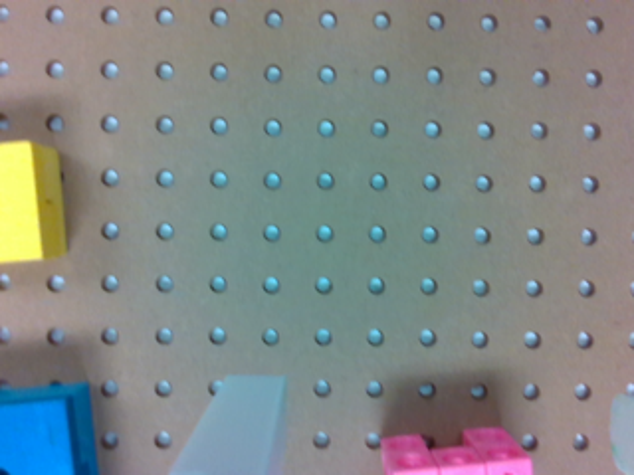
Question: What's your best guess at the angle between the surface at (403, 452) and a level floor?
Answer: 88°

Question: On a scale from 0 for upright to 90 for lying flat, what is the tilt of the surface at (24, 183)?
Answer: 79°

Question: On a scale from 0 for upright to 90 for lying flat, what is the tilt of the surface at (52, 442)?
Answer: 87°

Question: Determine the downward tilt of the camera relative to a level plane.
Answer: 87°

